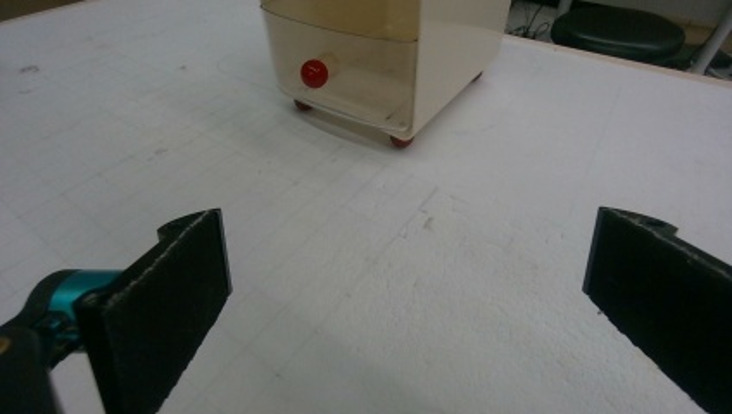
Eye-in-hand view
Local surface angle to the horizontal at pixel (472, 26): 90 deg
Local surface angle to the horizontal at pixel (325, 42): 85 deg
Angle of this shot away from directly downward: 46 deg
